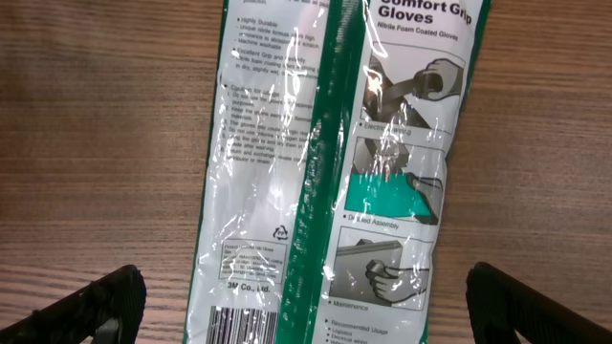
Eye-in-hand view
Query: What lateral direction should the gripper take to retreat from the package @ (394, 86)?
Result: left
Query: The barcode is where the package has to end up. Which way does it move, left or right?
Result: left
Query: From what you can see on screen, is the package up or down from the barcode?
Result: up
